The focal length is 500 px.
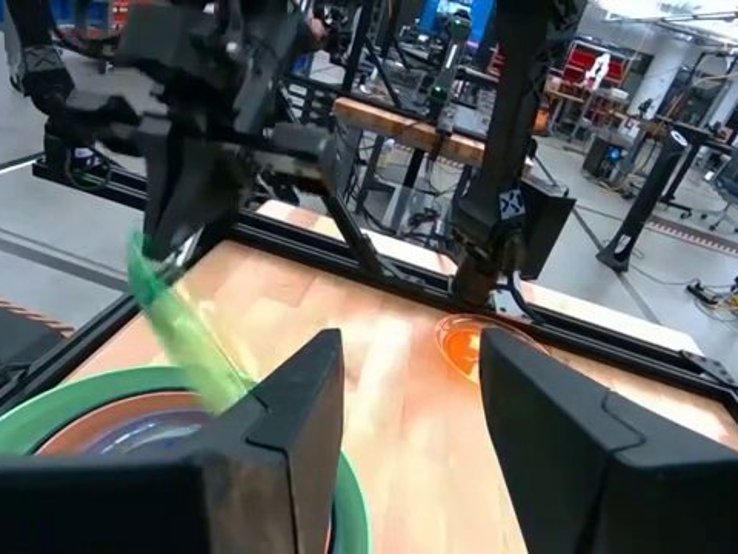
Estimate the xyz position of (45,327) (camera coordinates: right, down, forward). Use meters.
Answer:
(-0.794, 0.123, 1.200)

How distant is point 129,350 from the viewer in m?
0.456

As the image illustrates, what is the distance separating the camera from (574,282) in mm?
3113

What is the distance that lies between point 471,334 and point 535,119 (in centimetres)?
26.7

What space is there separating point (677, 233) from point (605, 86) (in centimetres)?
162.9

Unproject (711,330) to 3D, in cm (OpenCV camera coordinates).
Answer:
(207.3, 32.2, 302.7)

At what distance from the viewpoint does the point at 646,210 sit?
3420 mm

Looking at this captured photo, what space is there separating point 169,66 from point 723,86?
227.72 inches

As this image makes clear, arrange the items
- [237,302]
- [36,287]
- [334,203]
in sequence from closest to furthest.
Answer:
[237,302], [334,203], [36,287]

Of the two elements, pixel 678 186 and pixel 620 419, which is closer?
pixel 620 419

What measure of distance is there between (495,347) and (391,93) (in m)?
2.028

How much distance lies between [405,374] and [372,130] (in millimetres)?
1516

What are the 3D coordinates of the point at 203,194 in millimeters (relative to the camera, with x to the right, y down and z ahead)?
(-102, -51, 307)

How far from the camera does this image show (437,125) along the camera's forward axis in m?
1.879

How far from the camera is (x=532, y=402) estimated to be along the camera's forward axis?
78 millimetres

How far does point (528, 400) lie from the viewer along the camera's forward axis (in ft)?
0.263

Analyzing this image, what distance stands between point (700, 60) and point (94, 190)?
18.156ft

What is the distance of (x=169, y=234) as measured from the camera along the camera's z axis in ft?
0.983

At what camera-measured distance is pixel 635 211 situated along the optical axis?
3.445 metres

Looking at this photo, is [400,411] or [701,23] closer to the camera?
[400,411]

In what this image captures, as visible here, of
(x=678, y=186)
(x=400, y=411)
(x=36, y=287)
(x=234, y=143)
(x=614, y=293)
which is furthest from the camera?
(x=678, y=186)

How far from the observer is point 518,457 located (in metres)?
0.085

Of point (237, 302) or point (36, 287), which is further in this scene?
point (36, 287)
